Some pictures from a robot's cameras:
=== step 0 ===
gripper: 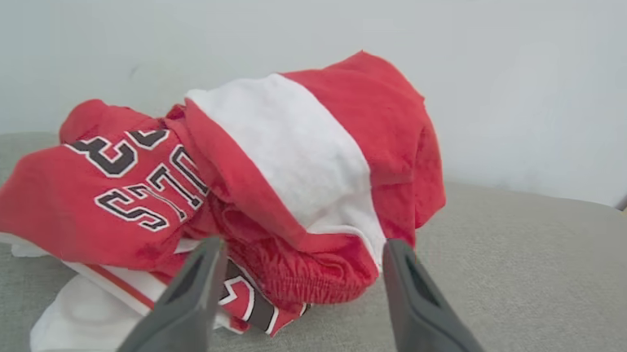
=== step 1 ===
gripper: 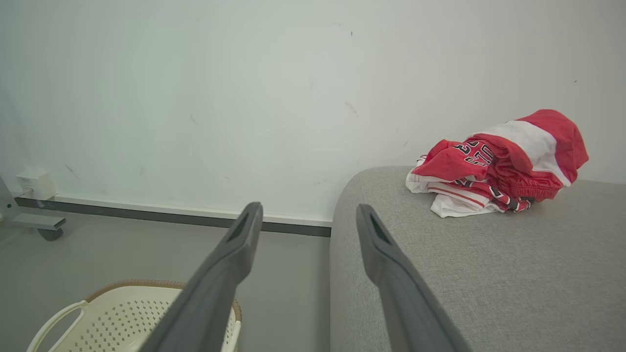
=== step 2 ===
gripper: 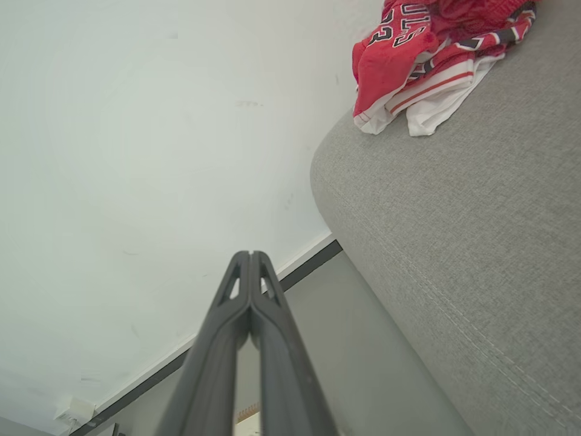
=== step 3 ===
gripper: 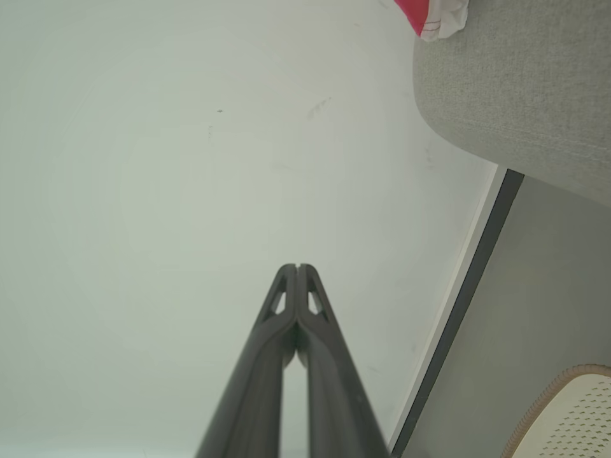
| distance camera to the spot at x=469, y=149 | 34.1 centimeters |
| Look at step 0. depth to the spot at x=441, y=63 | 55.6 centimeters |
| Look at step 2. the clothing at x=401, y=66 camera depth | 27.5 centimeters |
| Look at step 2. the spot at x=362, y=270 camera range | 35.3 centimeters |
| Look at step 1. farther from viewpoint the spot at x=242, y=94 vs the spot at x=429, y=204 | The spot at x=242, y=94 |
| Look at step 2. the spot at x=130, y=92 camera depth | 51.5 centimeters |
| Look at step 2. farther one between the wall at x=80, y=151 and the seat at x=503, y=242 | The wall |
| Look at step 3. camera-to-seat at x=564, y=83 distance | 17.9 centimeters |
